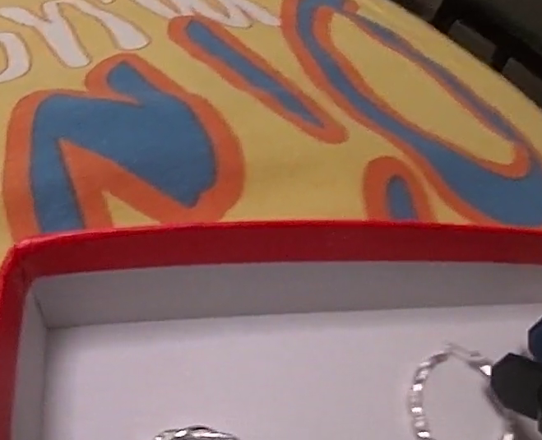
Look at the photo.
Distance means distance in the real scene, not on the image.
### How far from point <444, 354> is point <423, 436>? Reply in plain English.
In the real scene, point <423, 436> and point <444, 354> are separated by 2.9 centimeters, point to point.

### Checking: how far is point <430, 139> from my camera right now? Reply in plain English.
Point <430, 139> sits 22.9 centimeters from the camera.

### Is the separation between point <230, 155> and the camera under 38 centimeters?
Yes

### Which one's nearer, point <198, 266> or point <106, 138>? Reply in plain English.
Of point <198, 266> and point <106, 138>, the camera is closer to point <198, 266>.

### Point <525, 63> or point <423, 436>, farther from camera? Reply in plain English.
In this photo, of point <525, 63> and point <423, 436>, the more distant one is point <525, 63>.

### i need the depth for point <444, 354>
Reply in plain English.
The depth of point <444, 354> is 15.4 centimeters.

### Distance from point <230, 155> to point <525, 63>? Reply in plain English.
From point <525, 63> to point <230, 155> it is 79.8 centimeters.

